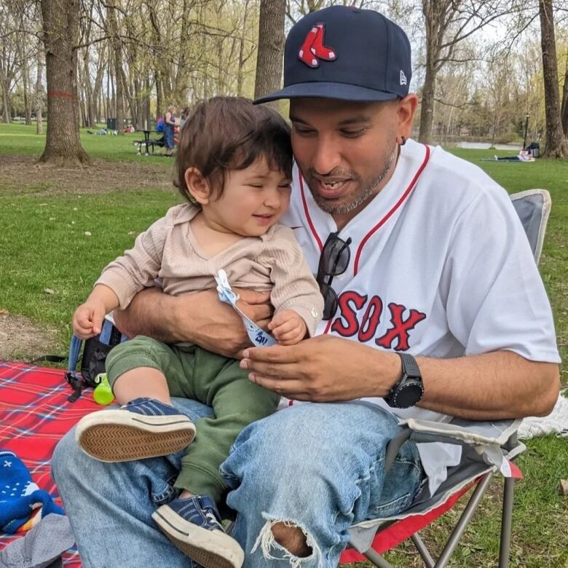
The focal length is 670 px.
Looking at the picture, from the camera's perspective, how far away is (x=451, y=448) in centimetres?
179

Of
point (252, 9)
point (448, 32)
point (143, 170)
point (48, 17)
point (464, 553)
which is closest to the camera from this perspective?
point (464, 553)

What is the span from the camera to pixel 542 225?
217 cm

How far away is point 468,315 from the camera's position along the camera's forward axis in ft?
5.85

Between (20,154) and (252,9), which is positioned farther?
(252,9)

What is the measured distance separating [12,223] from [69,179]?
4.74 m

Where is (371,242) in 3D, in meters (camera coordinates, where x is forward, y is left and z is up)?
(1.94, -0.25, 0.12)

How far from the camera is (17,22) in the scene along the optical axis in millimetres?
14023

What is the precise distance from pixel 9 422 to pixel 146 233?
1606 mm

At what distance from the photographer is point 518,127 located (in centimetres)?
5881

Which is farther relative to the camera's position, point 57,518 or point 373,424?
point 57,518

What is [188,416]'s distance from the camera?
72.0 inches

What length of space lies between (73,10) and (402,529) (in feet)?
44.5

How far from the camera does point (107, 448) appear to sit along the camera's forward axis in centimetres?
152

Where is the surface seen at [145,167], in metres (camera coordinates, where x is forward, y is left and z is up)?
(16.80, 3.47, 2.93)

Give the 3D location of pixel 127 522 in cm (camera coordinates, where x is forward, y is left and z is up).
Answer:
(155, 36, -55)

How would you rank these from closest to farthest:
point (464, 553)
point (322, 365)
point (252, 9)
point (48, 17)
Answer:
1. point (322, 365)
2. point (464, 553)
3. point (48, 17)
4. point (252, 9)

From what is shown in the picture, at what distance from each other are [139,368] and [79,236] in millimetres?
6080

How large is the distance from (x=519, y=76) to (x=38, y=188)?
45.0 m

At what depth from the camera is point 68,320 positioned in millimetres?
4977

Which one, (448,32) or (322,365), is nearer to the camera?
(322,365)

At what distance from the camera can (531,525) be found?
115 inches

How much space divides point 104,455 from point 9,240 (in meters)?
6.31
